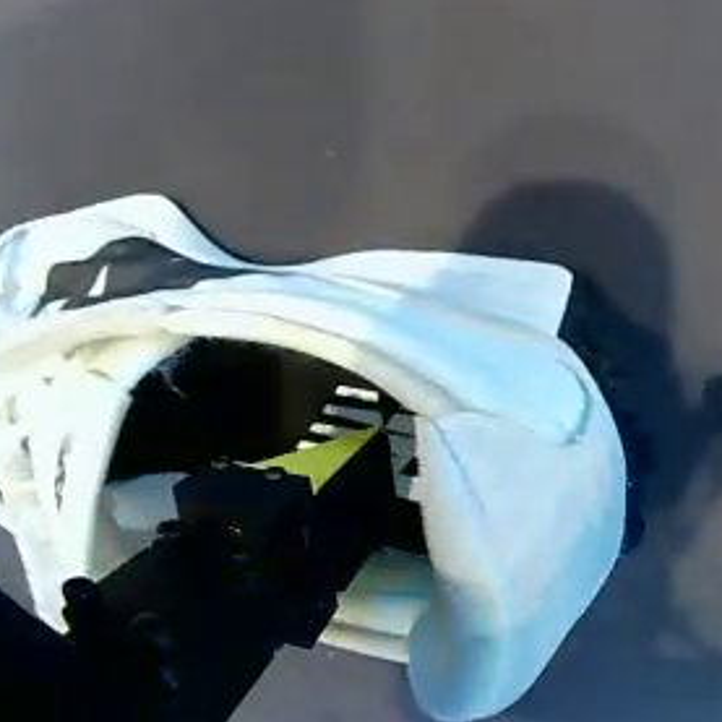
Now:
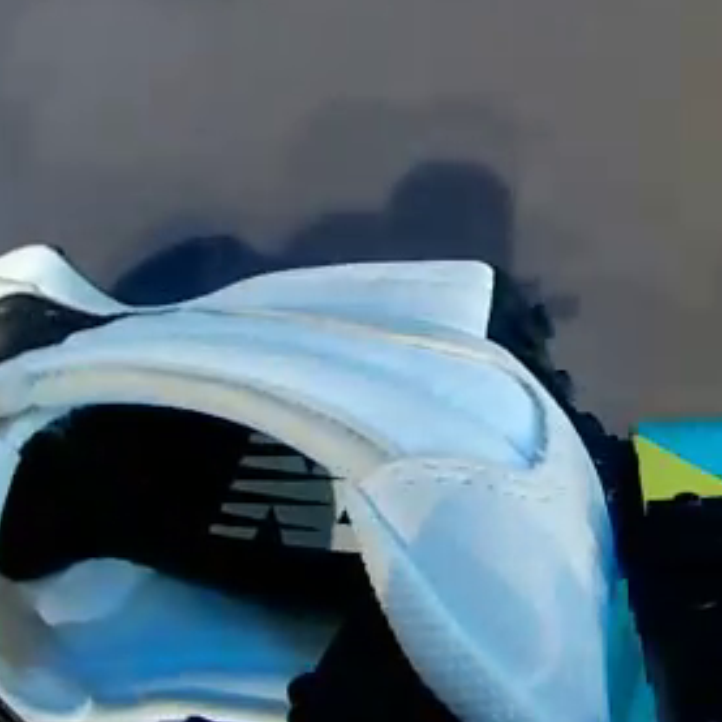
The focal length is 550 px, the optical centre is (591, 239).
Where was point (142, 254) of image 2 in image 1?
hidden
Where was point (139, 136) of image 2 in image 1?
hidden
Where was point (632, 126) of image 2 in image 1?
out of view
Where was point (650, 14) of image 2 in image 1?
out of view
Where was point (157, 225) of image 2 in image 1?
hidden
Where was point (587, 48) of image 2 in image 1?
out of view
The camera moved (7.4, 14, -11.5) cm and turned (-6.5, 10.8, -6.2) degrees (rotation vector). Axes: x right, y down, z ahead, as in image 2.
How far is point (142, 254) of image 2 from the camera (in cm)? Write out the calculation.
Same point in image 1: hidden, so can't triangulate
Depth by eye ~ 26.6 cm
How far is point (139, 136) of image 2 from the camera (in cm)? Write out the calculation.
Same point in image 1: hidden, so can't triangulate
Depth by eye ~ 25.6 cm
